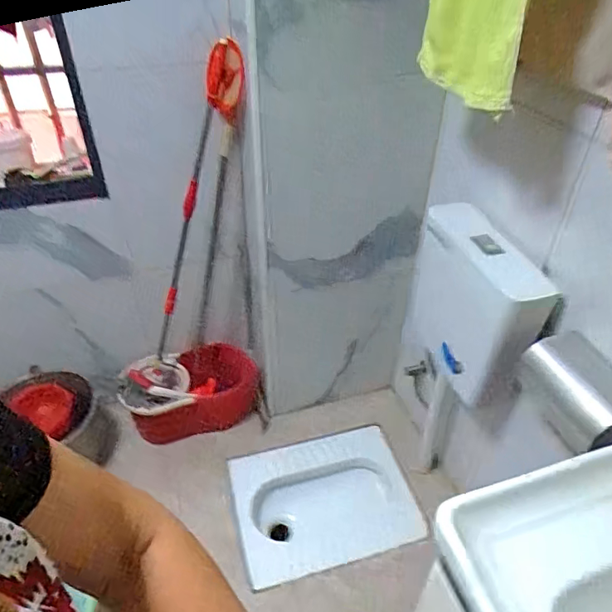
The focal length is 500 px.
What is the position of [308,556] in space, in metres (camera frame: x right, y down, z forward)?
(0.006, 0.785, 1.551)

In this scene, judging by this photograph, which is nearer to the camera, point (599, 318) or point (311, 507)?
point (599, 318)

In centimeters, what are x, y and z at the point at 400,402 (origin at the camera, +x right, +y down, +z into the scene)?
(34.3, 35.2, 180.7)

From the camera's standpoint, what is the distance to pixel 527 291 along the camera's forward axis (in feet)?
3.630

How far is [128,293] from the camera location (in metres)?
1.522

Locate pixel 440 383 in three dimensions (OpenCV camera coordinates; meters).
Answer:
(0.443, 0.255, 1.632)

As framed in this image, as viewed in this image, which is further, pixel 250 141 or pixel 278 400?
pixel 278 400

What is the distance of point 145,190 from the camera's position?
1410mm

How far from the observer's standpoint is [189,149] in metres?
1.358

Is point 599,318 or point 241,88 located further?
point 241,88

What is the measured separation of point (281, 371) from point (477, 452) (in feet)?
2.530

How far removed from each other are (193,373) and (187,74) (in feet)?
3.241

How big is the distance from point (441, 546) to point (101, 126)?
126.2 centimetres

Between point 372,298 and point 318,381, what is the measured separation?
44.6 cm

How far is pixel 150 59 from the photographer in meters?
1.271

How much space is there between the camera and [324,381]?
194.7 cm

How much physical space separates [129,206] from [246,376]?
2.303 feet

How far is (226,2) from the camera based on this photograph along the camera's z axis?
1035mm

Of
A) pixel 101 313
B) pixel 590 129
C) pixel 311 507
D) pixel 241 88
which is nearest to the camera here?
pixel 590 129

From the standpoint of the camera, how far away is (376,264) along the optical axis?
63.46 inches

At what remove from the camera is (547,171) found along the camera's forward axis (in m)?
1.223

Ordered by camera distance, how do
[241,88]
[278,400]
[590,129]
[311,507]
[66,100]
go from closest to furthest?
[590,129] < [241,88] < [66,100] < [311,507] < [278,400]

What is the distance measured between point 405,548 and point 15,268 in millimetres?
1405
